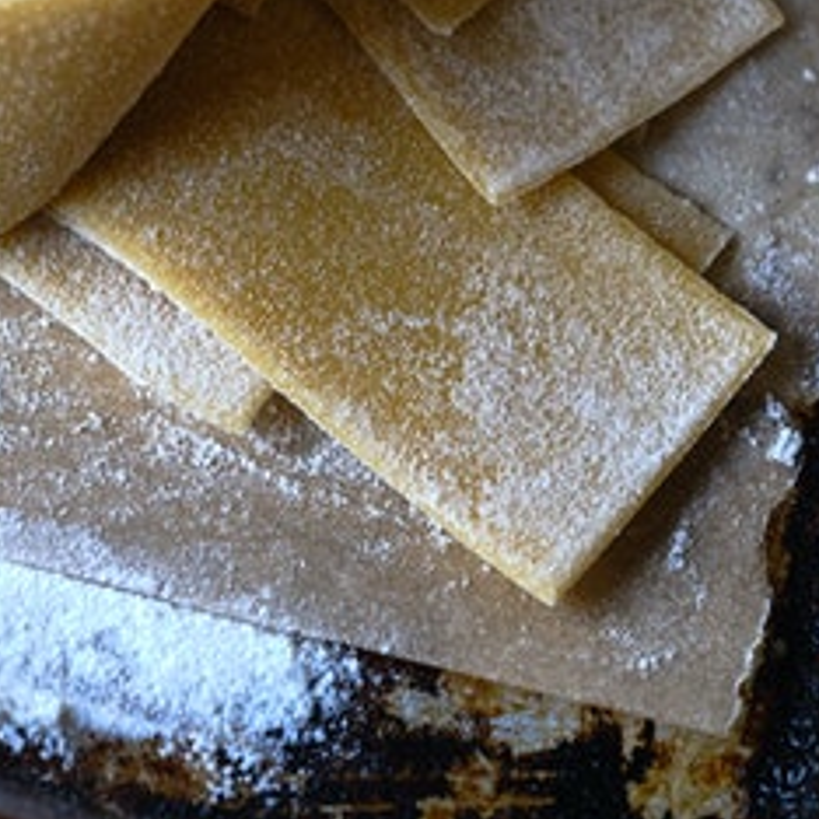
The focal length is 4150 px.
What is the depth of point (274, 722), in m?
0.381
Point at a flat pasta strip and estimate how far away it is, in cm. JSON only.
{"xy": [418, 295], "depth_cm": 39.1}
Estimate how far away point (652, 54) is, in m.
0.408
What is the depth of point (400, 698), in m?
0.383
